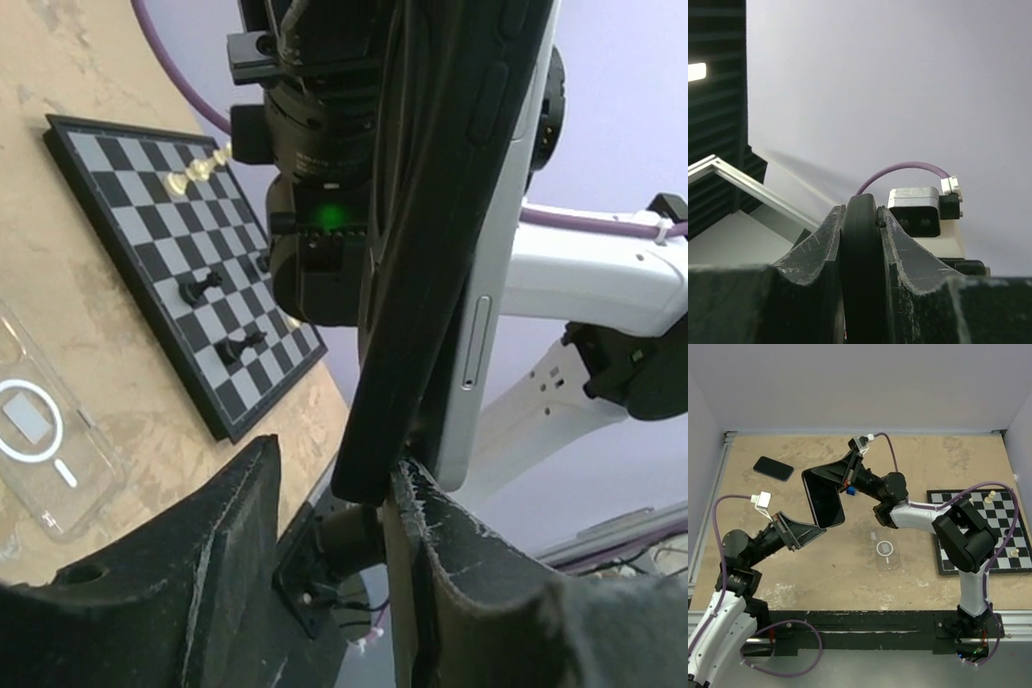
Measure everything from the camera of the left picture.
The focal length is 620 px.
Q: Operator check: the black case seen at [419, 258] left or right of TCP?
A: right
